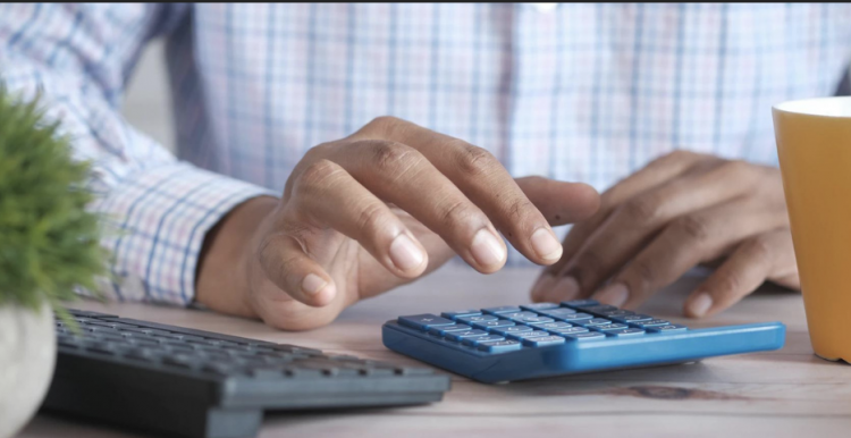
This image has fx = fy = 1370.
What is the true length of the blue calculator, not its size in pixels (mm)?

~145 millimeters

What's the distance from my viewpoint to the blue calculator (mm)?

~482 millimeters

